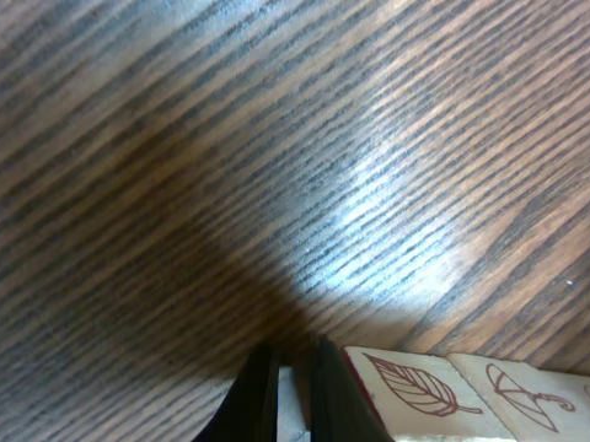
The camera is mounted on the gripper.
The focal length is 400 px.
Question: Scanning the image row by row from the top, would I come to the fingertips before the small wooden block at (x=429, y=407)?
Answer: yes

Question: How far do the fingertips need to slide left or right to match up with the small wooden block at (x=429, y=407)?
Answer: 3.1cm right

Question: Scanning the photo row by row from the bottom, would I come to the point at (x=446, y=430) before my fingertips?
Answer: yes

